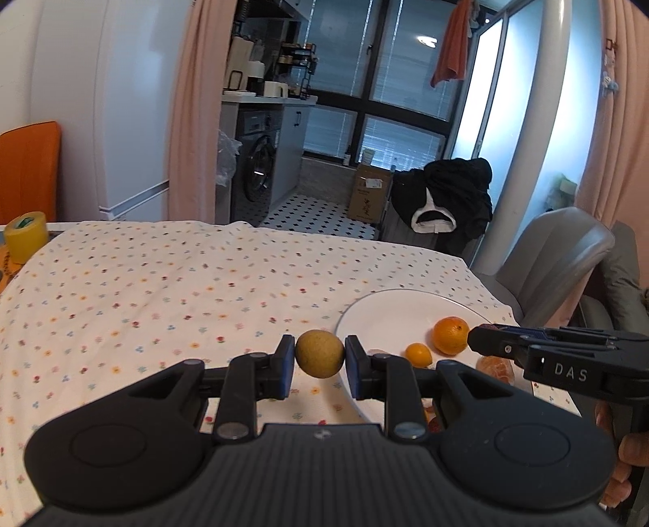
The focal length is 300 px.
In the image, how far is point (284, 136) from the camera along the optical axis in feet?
6.694

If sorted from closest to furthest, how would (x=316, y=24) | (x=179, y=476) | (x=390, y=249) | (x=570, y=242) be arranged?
(x=179, y=476), (x=390, y=249), (x=570, y=242), (x=316, y=24)

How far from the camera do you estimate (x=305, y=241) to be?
466 millimetres

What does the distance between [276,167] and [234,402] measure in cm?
220.5

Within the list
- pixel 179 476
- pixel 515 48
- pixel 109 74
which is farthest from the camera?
pixel 515 48

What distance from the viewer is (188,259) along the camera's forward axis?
35.6cm

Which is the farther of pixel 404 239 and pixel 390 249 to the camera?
pixel 404 239

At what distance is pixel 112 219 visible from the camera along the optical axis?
777 mm

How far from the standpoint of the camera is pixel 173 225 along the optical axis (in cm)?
43.7

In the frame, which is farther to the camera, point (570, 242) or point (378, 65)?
point (378, 65)

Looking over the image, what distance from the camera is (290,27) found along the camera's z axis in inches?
82.61

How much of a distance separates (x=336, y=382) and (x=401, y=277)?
0.223m

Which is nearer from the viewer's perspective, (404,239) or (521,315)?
(521,315)

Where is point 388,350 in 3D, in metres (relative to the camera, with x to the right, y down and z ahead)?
(0.066, 0.078, 0.286)

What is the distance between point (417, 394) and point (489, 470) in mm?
34

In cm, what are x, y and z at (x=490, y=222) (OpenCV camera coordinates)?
(68.8, -20.1, 108.6)

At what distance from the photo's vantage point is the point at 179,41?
73.8cm

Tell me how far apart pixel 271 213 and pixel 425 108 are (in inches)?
63.86

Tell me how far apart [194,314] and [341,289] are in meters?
0.180

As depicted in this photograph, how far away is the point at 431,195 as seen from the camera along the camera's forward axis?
1098 millimetres

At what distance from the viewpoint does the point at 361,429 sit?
0.060 metres

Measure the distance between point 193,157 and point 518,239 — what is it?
1350 millimetres

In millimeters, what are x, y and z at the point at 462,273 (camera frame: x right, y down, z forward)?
(243, 3, 483)
